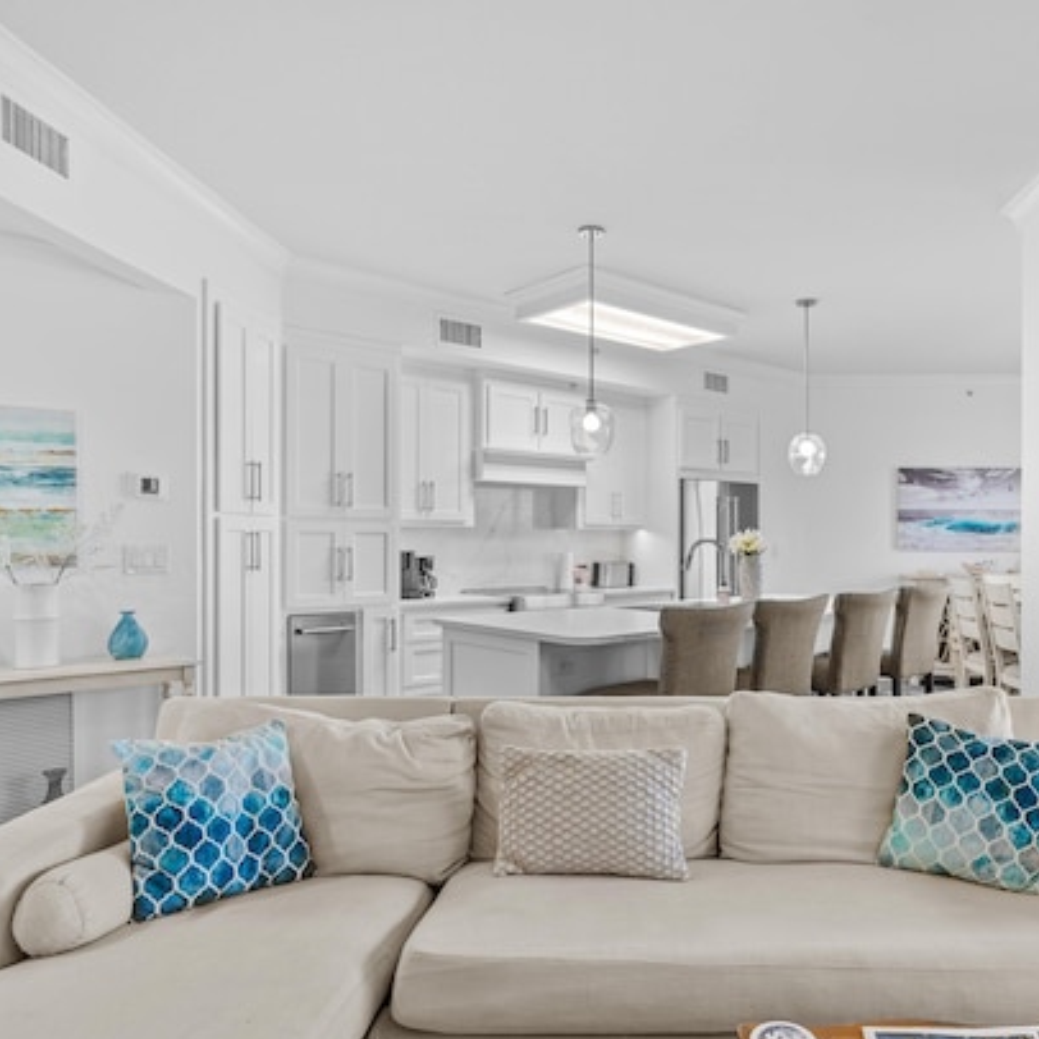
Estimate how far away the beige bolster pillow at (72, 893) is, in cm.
177.3
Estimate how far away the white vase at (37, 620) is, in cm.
347.3
